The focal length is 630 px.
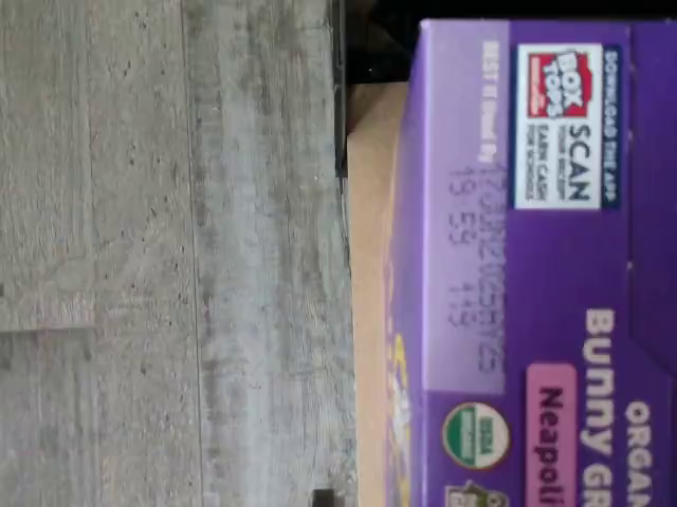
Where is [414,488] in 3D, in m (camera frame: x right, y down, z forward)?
(0.011, 0.037, 0.107)

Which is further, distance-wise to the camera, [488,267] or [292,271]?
[292,271]

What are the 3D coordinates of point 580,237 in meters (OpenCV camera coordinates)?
(0.035, -0.004, 0.096)

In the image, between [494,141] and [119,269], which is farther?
[119,269]

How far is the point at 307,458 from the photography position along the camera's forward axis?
0.367 m

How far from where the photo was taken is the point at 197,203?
1.211ft

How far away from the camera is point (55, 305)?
1.198 feet

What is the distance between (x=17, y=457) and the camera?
362 mm

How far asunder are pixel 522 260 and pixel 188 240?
297mm

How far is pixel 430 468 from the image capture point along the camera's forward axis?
9.8 centimetres

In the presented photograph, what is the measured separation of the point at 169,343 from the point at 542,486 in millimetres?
301

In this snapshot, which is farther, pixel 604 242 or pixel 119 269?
pixel 119 269

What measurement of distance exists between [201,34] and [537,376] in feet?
1.096

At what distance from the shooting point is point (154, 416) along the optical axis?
36.5 centimetres

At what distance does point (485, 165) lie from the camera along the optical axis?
0.097m

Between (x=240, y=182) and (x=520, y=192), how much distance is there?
0.952 ft

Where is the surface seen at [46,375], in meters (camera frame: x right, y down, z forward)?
(-0.171, 0.063, 0.364)

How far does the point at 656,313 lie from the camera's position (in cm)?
9.6

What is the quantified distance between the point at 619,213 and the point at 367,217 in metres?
0.204

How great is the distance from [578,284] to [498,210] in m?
0.016

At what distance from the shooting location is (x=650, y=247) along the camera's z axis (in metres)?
0.096
